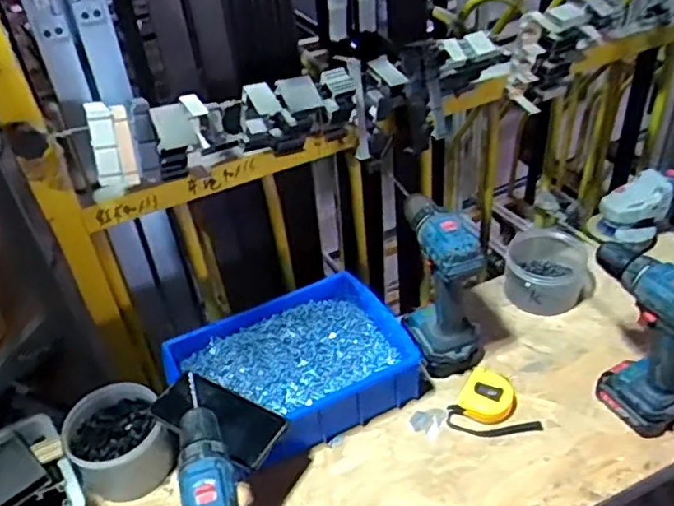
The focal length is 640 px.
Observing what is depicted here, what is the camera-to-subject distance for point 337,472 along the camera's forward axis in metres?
0.783

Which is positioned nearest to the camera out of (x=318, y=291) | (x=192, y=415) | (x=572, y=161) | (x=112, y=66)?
(x=192, y=415)

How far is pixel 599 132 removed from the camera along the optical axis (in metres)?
2.249

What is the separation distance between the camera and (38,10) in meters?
0.762

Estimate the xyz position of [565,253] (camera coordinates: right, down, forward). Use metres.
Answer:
(0.368, 0.000, 1.040)

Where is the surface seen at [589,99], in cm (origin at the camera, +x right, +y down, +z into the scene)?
(79.4, -48.3, 204.4)

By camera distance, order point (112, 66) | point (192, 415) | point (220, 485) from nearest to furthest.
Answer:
point (220, 485) → point (192, 415) → point (112, 66)

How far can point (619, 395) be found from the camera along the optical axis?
2.612 ft

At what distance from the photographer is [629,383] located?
0.787 meters

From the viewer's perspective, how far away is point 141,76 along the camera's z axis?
0.845m

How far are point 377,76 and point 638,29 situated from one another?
1.714ft

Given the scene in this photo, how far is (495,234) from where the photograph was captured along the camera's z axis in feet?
7.383

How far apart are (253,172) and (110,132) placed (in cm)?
21.4

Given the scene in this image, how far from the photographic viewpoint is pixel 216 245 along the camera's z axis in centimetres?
100.3

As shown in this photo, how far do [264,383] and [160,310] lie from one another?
336 mm

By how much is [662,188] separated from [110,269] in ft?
2.760

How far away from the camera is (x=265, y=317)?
0.899 m

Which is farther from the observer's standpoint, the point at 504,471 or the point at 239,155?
the point at 239,155

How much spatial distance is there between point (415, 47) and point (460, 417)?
51.8 centimetres

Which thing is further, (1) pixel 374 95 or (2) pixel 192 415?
(1) pixel 374 95

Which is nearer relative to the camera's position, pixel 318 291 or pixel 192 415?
pixel 192 415

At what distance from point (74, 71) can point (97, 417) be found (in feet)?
1.425

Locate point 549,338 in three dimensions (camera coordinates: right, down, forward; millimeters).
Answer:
(302, 122, 917)
